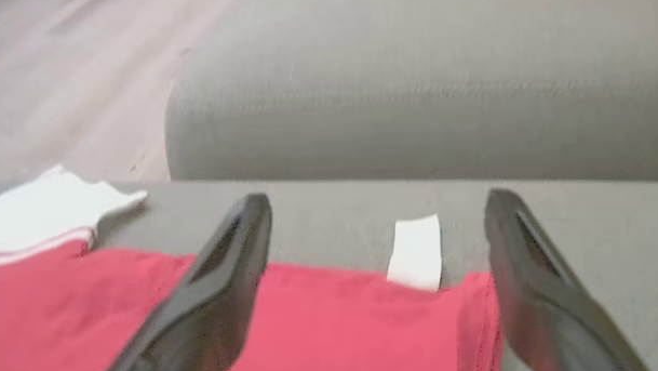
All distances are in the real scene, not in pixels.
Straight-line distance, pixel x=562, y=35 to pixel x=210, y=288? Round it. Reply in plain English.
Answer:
A string stretched from pixel x=562, y=35 to pixel x=210, y=288 would measure 48 cm.
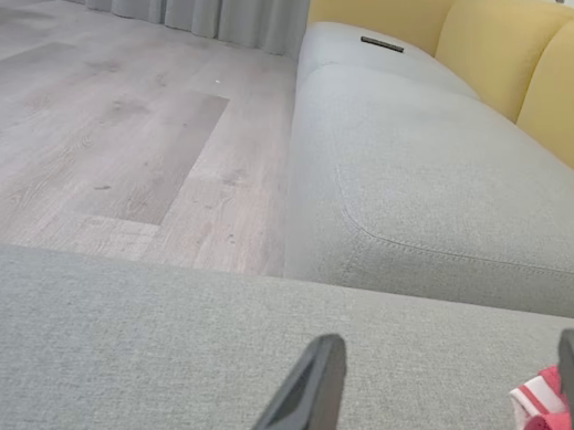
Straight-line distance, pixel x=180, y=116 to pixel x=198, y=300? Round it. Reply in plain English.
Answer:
A string stretched from pixel x=180, y=116 to pixel x=198, y=300 would measure 174 cm.
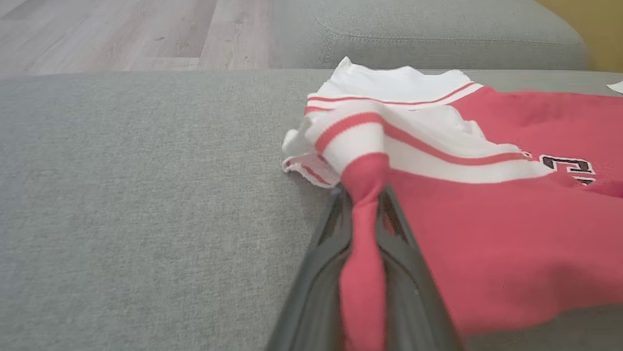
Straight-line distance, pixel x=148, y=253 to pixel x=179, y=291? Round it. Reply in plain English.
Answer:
A string stretched from pixel x=148, y=253 to pixel x=179, y=291 would measure 3 cm.
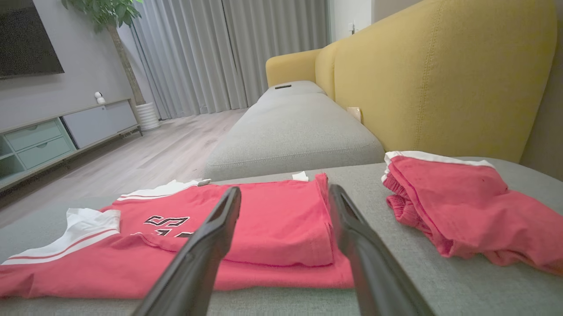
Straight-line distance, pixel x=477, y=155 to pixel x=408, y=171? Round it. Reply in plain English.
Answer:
A string stretched from pixel x=477, y=155 to pixel x=408, y=171 would measure 44 cm.
